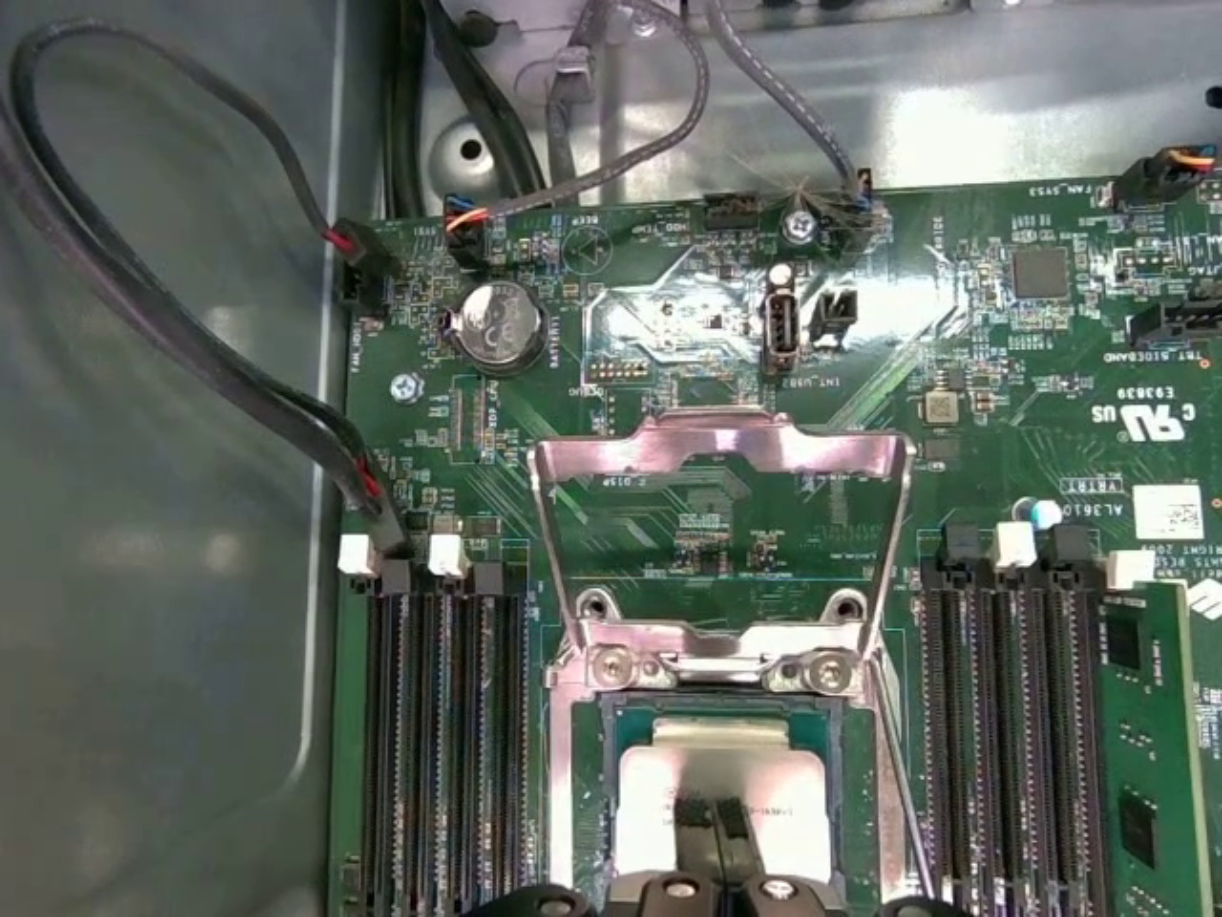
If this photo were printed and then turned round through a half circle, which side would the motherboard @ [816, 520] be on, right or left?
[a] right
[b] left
[b] left
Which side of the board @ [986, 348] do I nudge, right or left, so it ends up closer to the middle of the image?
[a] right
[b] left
[a] right
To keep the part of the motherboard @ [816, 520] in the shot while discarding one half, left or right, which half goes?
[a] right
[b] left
[b] left
